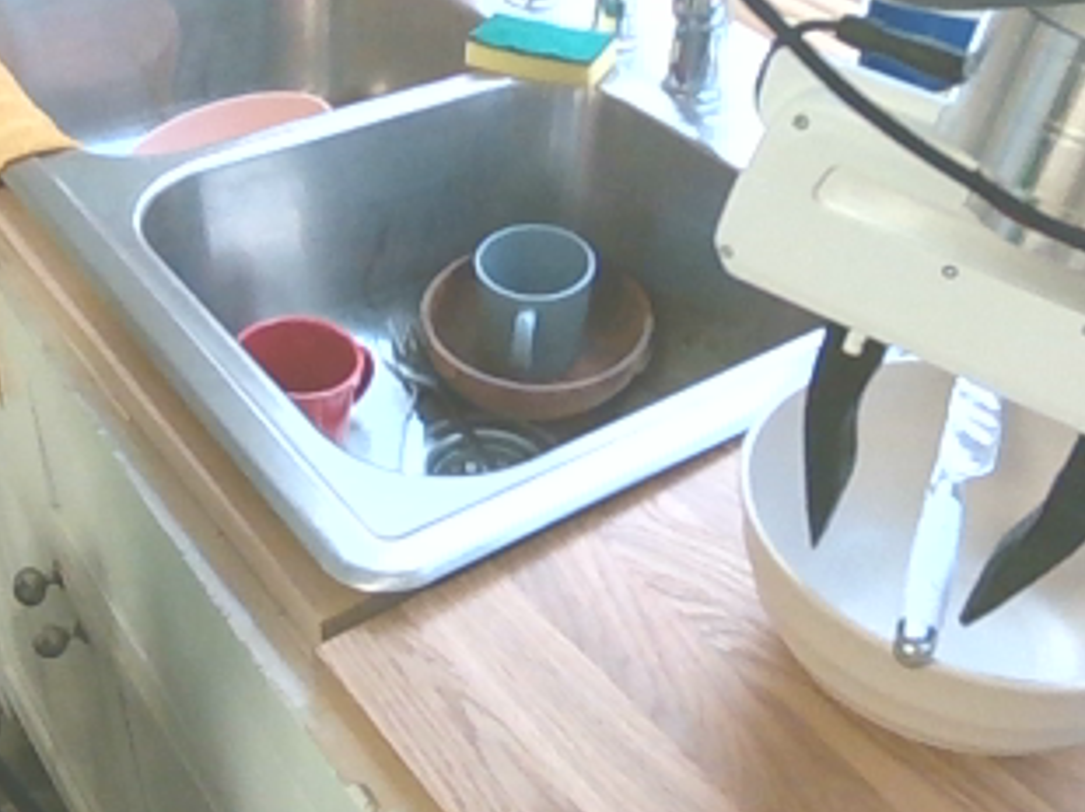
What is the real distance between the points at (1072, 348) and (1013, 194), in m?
0.06
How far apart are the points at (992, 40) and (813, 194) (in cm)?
7.8
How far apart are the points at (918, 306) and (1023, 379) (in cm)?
3.9
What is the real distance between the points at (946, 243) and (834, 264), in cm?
3.7
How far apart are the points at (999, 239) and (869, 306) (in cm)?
4.7
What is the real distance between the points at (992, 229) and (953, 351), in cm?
4.4
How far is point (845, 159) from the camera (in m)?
0.44
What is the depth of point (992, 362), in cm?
43.8
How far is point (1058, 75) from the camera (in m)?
0.37
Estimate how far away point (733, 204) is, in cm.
46.8
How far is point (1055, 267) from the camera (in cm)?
41.6
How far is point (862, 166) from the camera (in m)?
0.44
